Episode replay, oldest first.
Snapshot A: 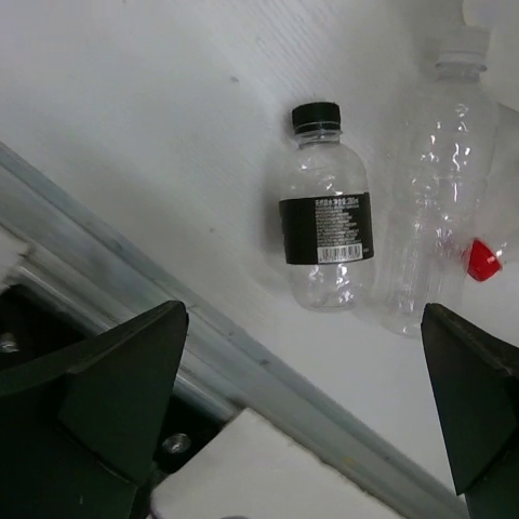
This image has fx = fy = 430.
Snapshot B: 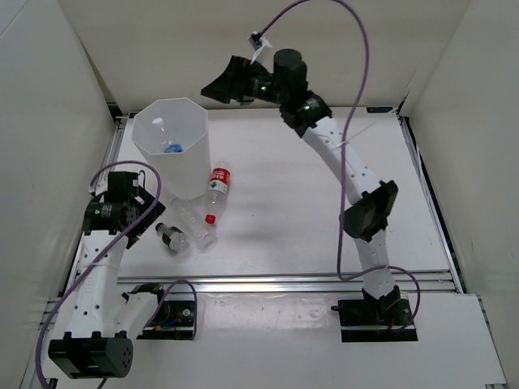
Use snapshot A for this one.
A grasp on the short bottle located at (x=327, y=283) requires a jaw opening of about 6.0 centimeters.
